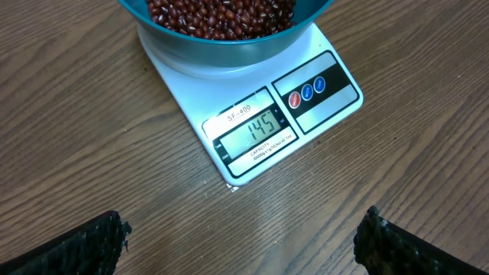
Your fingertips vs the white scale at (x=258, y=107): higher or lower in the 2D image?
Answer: In the 2D image, the fingertips appear lower than the white scale at (x=258, y=107).
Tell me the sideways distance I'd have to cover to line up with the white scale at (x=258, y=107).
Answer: That's 1.2 cm right.
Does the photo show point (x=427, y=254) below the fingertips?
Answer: Yes.
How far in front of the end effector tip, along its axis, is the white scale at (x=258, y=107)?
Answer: Looks like 13.9 cm.
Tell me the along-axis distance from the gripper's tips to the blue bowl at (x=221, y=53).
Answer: 9.2 cm more.
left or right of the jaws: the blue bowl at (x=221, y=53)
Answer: Easy: left.
